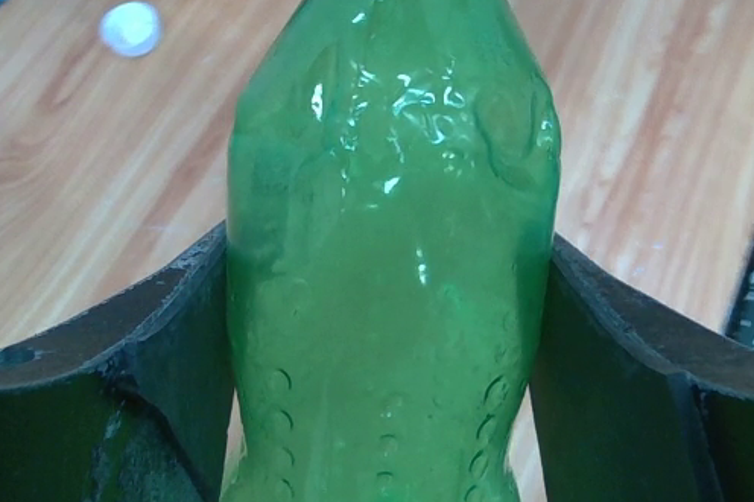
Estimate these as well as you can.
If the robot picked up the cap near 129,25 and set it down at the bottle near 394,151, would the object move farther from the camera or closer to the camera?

Closer.

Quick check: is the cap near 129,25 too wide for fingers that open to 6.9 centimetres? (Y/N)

N.

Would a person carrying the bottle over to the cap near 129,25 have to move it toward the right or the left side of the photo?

Left.

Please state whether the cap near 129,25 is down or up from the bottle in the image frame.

Up.

